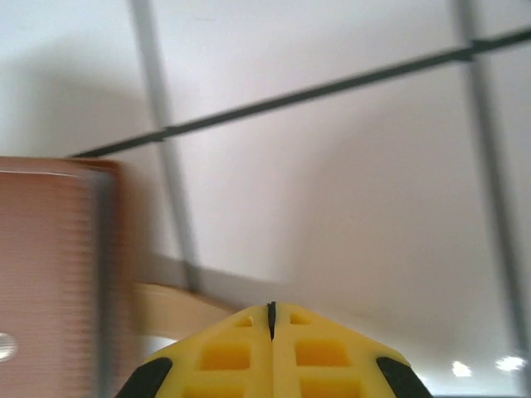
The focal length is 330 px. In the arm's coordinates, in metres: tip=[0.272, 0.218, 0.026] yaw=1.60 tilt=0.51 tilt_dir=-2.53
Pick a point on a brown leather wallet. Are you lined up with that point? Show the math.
Brown leather wallet: pixel (67, 322)
Going straight down, the gripper lands at: (288, 301)
Gap right in the image: about -0.066 m
Gap up in the image: about -0.003 m
Image right, in the arm's axes = (cos(yaw), sin(yaw)) = (cos(1.60), sin(1.60)) = (-0.029, 1.000)
Image up, in the arm's axes = (-sin(yaw), cos(yaw)) = (-1.000, -0.029)
Move = gap right * image right + gap up * image up = -0.066 * (-0.029, 1.000) + (-0.003) * (-1.000, -0.029) = (0.005, -0.066) m
Goal = tip + move = (0.272, 0.218) + (0.005, -0.066) = (0.277, 0.152) m
Length of the move = sqrt(0.005^2 + (-0.066)^2) = 0.066 m
Lined up (within 0.02 m)? 0.066 >= 0.02, so no
